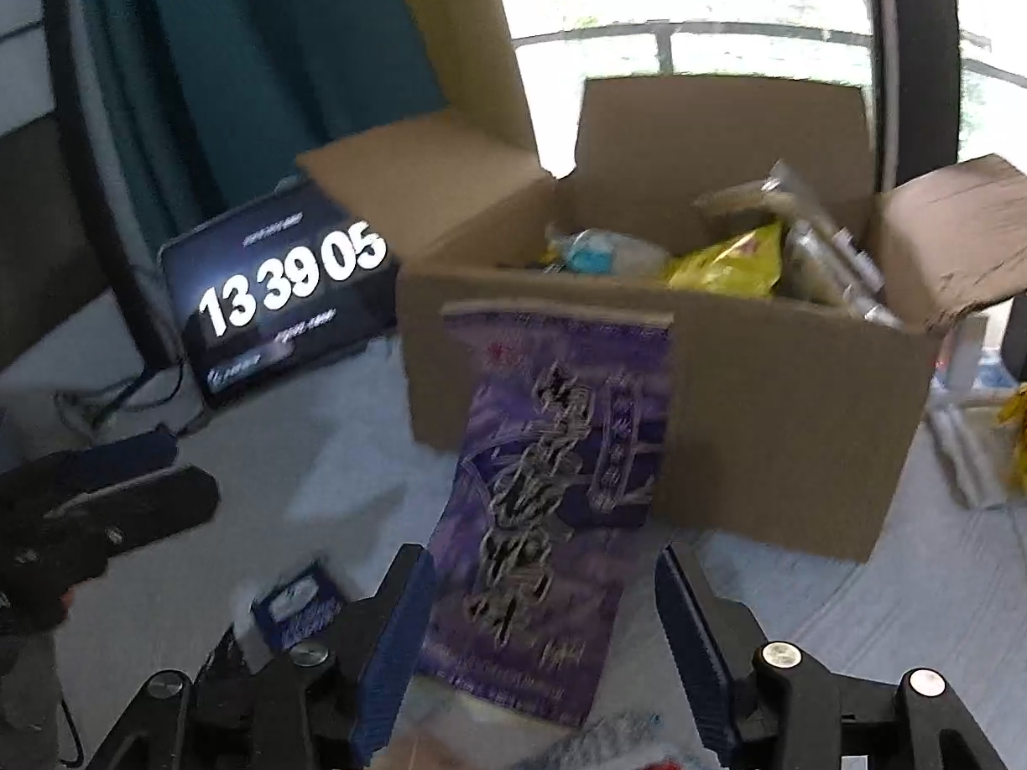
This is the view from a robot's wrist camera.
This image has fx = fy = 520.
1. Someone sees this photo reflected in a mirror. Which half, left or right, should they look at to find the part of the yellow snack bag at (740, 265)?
left
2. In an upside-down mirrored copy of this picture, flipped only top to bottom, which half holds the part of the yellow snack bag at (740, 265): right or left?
right
